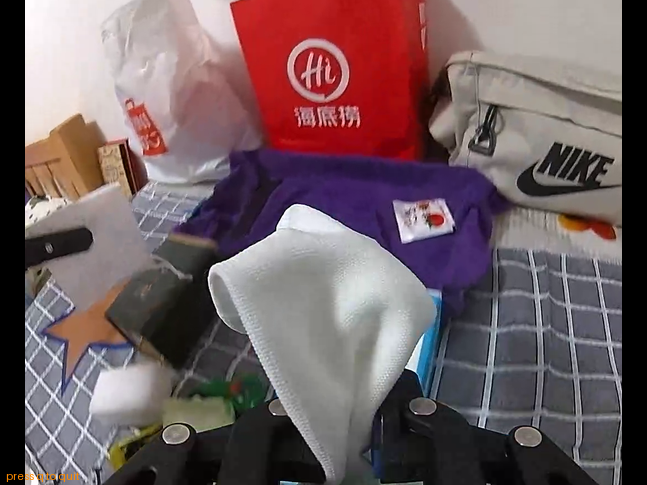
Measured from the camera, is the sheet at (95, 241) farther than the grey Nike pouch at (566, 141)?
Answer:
Nope
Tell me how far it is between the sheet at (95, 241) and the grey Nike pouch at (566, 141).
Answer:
Around 18.0 inches
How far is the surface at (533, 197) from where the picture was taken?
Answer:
Around 13.6 inches
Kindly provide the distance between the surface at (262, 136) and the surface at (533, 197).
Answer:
Around 16.1 inches
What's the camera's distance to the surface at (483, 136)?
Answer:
Around 14.0 inches
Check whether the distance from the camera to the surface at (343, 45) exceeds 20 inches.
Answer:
Nope
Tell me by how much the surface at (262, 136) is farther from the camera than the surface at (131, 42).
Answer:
Around 6.7 inches
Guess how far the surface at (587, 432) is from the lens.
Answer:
Around 6.5 inches
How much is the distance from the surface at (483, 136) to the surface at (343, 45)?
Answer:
Around 7.7 inches
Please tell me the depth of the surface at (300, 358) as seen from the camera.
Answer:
Around 3.1 inches
